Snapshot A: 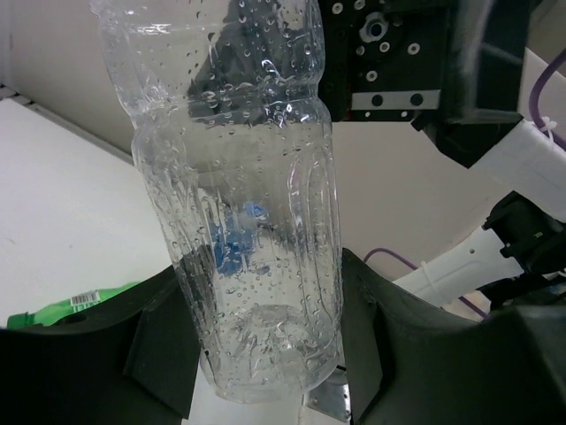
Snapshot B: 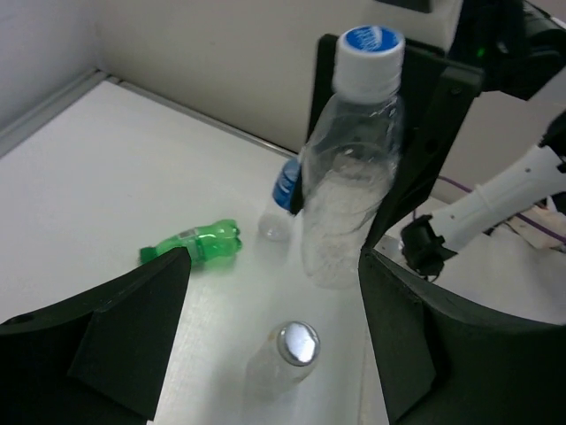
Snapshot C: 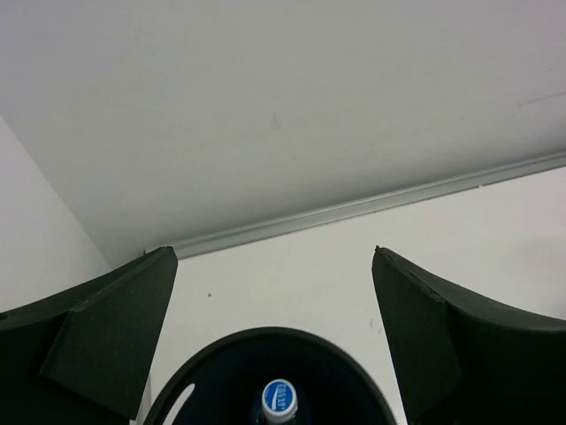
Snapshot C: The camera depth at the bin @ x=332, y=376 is 0.300 m.
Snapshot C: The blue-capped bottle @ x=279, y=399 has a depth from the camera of 0.323 m.
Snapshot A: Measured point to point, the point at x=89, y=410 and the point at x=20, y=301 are 0.478 m apart.
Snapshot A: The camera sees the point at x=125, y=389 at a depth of 0.070 m.
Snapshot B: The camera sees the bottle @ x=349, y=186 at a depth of 0.192 m.
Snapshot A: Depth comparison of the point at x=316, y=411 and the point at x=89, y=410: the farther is the point at x=316, y=411.
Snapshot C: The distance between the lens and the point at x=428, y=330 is 0.092 m.
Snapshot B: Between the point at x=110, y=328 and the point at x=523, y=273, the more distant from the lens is the point at x=523, y=273.
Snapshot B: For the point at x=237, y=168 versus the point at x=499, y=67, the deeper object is the point at x=237, y=168.
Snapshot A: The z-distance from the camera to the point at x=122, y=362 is 0.068 m.
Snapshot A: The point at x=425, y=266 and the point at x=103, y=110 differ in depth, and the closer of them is the point at x=425, y=266.
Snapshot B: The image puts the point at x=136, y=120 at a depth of 0.748 m.
